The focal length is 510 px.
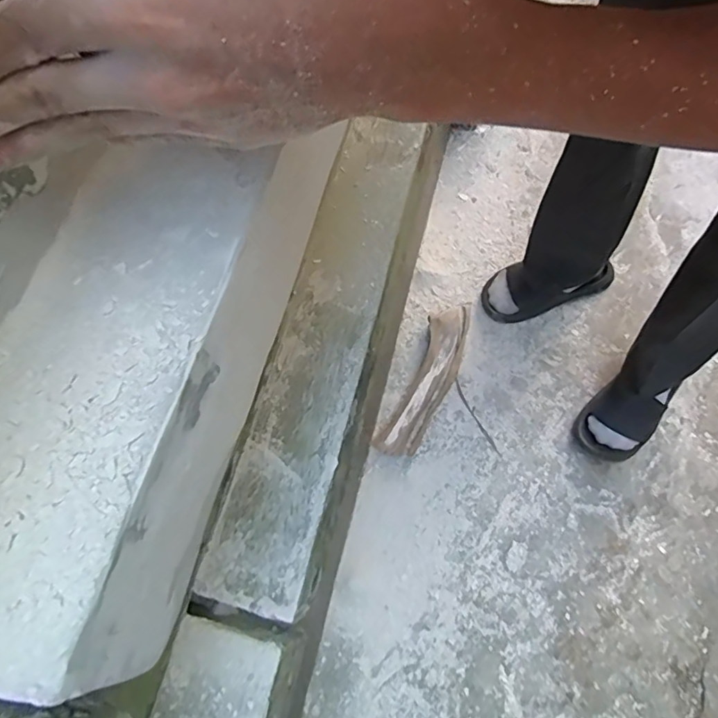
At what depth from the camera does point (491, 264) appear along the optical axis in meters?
1.084

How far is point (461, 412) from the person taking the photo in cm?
98.6

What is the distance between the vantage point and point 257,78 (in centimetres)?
18.4

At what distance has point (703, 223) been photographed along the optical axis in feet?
3.315

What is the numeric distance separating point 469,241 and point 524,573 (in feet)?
2.227

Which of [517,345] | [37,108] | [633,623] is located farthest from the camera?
[517,345]

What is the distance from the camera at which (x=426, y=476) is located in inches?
37.68

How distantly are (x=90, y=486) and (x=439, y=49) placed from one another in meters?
0.218

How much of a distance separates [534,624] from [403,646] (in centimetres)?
22.5

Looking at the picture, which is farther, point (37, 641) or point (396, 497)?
point (396, 497)

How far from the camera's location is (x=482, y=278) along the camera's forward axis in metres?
1.076

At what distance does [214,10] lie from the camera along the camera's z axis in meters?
0.170

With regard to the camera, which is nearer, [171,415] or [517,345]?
[171,415]

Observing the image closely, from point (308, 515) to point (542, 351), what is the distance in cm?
69.3

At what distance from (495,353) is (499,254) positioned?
0.757 feet

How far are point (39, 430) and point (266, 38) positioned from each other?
18.3 cm

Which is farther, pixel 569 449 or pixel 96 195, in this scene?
pixel 569 449

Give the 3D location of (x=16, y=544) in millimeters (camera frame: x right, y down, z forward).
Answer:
(-131, 71, 218)

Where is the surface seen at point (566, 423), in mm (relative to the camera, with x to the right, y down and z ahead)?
(402, 121, 950)

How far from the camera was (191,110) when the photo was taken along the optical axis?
0.192 m

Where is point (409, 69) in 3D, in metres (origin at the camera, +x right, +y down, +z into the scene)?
(0.020, -0.108, 0.185)

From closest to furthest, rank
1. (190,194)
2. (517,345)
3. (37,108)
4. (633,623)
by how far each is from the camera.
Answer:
1. (37,108)
2. (190,194)
3. (633,623)
4. (517,345)

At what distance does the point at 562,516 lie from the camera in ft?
2.998
